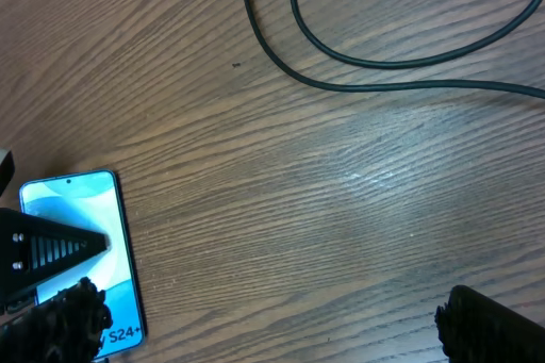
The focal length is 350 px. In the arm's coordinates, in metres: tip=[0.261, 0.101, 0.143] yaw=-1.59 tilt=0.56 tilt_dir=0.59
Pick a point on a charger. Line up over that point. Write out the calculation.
Charger: pixel (453, 83)
Spot straight below the gripper: (356, 229)
Gap right in the picture ≈ 0.061 m
Gap up in the picture ≈ 0.094 m
Picture right, in the arm's axes = (cos(yaw), sin(yaw)) = (cos(-1.59), sin(-1.59)) = (-0.019, -1.000)
Picture up, in the arm's axes = (-sin(yaw), cos(yaw)) = (1.000, -0.019)
Move = gap right * picture right + gap up * picture up = 0.061 * (-0.019, -1.000) + 0.094 * (1.000, -0.019) = (0.093, -0.063) m
Target = tip + move = (0.261, 0.101) + (0.093, -0.063) = (0.354, 0.038) m
Length of the move = sqrt(0.093^2 + (-0.063)^2) = 0.112 m
Already lined up (within 0.02 m)? 0.112 >= 0.02, so no
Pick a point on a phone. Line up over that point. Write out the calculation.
Phone: pixel (121, 266)
Spot straight below the gripper: (356, 229)
Gap right in the picture ≈ -0.201 m
Gap up in the picture ≈ -0.042 m
Picture right, in the arm's axes = (cos(yaw), sin(yaw)) = (cos(-1.59), sin(-1.59)) = (-0.019, -1.000)
Picture up, in the arm's axes = (-sin(yaw), cos(yaw)) = (1.000, -0.019)
Move = gap right * picture right + gap up * picture up = -0.201 * (-0.019, -1.000) + (-0.042) * (1.000, -0.019) = (-0.038, 0.202) m
Target = tip + move = (0.261, 0.101) + (-0.038, 0.202) = (0.223, 0.303) m
Length of the move = sqrt((-0.038)^2 + 0.202^2) = 0.206 m
Already lined up (within 0.02 m)? 0.206 >= 0.02, so no
